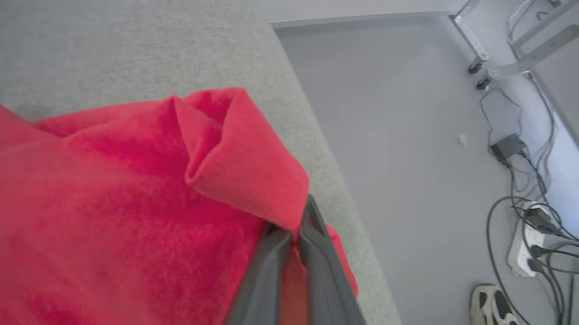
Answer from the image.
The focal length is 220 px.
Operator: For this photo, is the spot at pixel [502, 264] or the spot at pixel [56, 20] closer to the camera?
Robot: The spot at pixel [56, 20] is closer.
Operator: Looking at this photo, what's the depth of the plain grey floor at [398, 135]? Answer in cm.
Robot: Depth: 60.2 centimeters.
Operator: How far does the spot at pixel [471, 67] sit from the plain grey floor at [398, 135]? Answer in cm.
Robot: Close to 45.2 centimeters.
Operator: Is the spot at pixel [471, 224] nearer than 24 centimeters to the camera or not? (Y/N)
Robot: N
